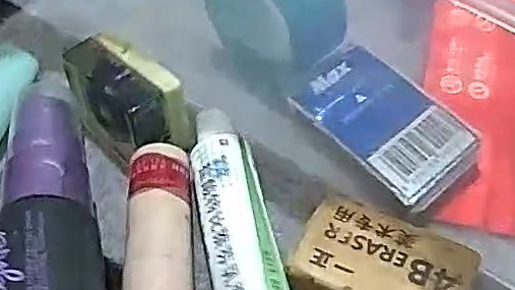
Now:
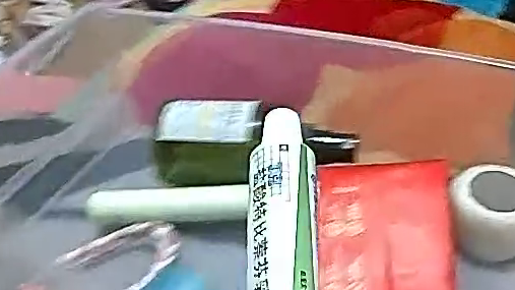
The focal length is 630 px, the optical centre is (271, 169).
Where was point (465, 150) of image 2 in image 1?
out of view
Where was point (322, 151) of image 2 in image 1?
out of view
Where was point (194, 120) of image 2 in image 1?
out of view
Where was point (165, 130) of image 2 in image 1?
out of view
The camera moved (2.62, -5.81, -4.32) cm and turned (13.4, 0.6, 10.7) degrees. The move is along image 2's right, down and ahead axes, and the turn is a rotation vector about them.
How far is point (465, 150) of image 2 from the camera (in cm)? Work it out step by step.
Match in image 1: out of view, so can't triangulate
Depth ≈ 26.6 cm
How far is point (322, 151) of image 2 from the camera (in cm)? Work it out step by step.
Match in image 1: out of view, so can't triangulate
Depth ≈ 28.3 cm
